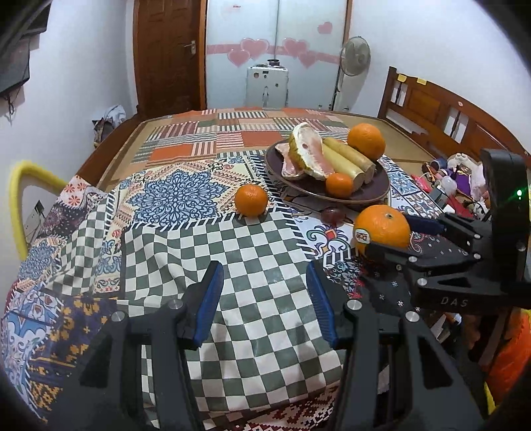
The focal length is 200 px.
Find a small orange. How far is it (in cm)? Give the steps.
Location: (251, 199)
Endpoints: (234, 200), (267, 200)
Apparent span = 267 - 234 = 33 px
Physical span ~ 3.6 cm
Distance from the camera = focal length * physical span / apparent span = 200 * 3.6 / 33 = 21.8 cm
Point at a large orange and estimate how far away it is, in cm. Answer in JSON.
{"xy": [365, 138], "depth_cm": 26.9}
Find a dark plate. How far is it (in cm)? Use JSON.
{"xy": [373, 192], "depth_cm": 25.7}
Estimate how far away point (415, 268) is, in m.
0.113
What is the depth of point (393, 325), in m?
0.059
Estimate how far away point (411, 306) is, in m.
0.144
